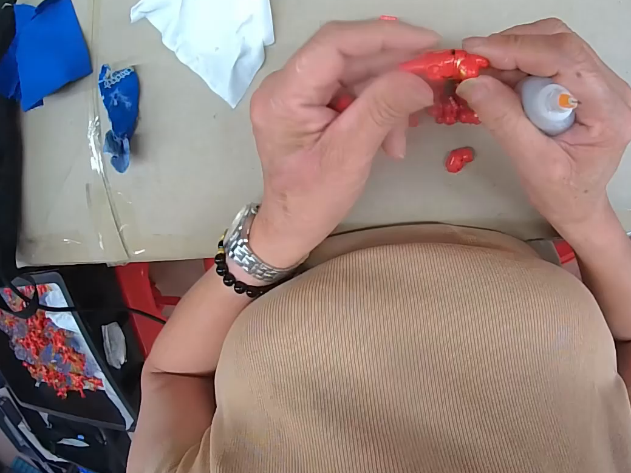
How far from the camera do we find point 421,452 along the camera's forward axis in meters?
0.141

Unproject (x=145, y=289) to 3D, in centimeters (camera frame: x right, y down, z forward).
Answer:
(-34.6, 10.1, 69.1)

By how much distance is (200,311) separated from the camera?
0.261 m

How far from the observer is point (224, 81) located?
0.236 metres

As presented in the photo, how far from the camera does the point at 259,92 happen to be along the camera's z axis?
0.513 ft

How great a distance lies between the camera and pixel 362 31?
0.133 metres

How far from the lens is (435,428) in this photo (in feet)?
0.488

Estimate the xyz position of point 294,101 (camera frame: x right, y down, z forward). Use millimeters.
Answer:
(-11, -56, 150)

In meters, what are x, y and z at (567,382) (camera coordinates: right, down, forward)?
(0.129, 0.078, 0.152)

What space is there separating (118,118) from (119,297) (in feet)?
1.547

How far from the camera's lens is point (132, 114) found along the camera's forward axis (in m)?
0.245

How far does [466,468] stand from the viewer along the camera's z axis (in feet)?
0.431

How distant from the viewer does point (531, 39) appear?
116 mm
